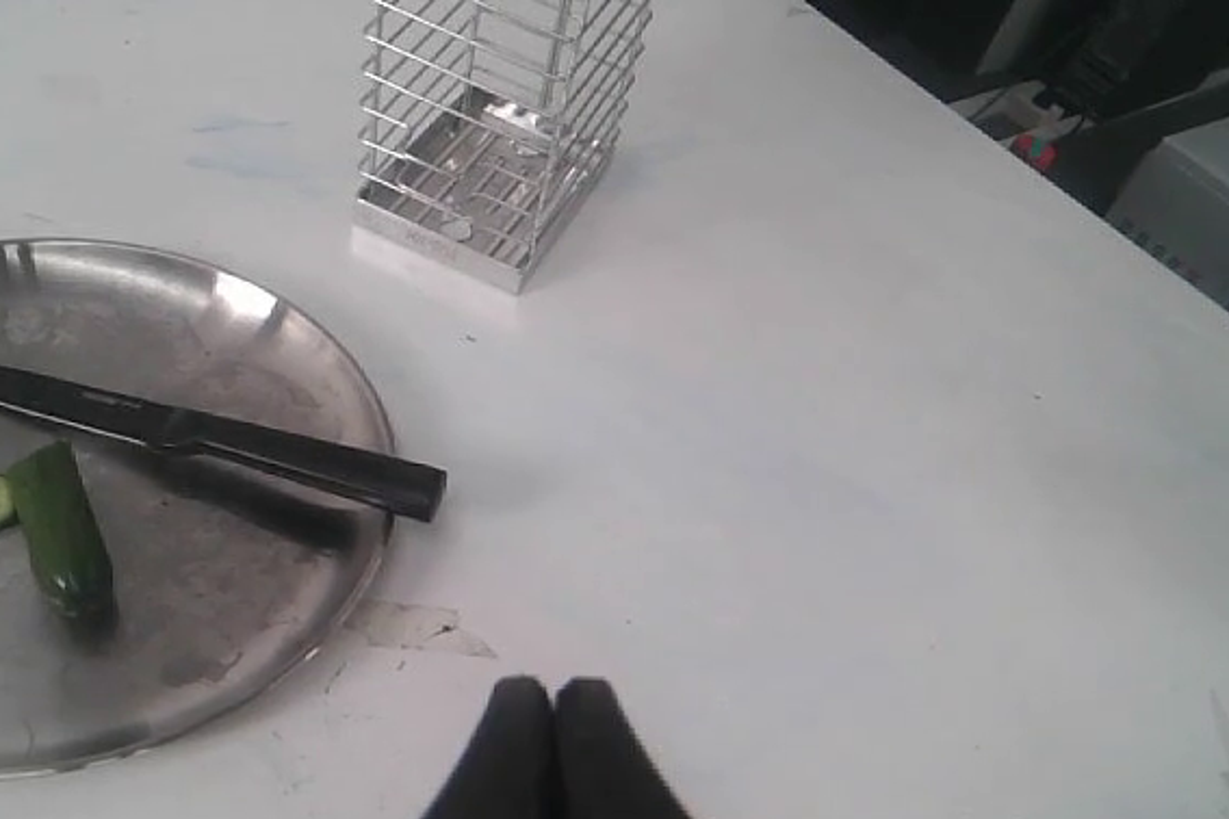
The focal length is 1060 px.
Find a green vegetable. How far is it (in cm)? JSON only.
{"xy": [72, 568], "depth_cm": 37.4}
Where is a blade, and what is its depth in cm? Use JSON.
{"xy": [135, 421], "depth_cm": 43.4}
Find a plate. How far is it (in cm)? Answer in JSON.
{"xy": [241, 568], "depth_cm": 40.9}
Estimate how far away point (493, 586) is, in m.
0.44
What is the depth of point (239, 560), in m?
0.41
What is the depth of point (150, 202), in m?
0.56
